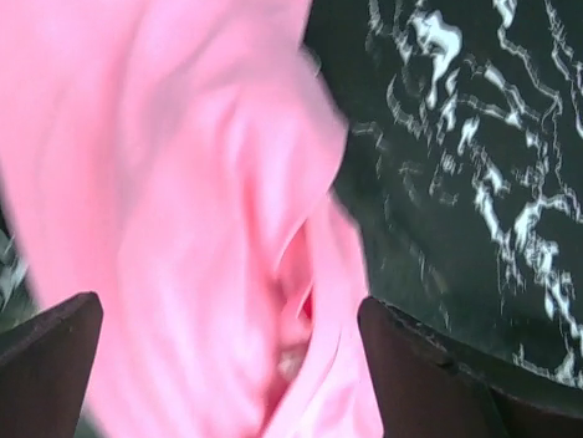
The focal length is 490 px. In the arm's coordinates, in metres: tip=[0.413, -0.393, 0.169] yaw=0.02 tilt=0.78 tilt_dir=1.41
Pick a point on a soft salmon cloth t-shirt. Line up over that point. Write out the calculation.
Soft salmon cloth t-shirt: pixel (163, 126)
Where the gripper would land: (192, 257)
Offset right in the image ≈ -0.016 m
Offset up in the image ≈ 0.069 m
Image right, in the arm's axes = (cos(yaw), sin(yaw)) = (cos(0.02), sin(0.02)) = (1.000, 0.020)
Image up, in the arm's axes = (-sin(yaw), cos(yaw)) = (-0.020, 1.000)
Move = offset right × image right + offset up × image up = -0.016 × (1.000, 0.020) + 0.069 × (-0.020, 1.000) = (-0.017, 0.069) m
Target = tip + move = (0.413, -0.393) + (-0.017, 0.069) = (0.396, -0.324) m
Distance to move = √((-0.017)² + 0.069²) = 0.071 m
Lined up already (within 0.02 m)? 0.071 ≥ 0.02, so no
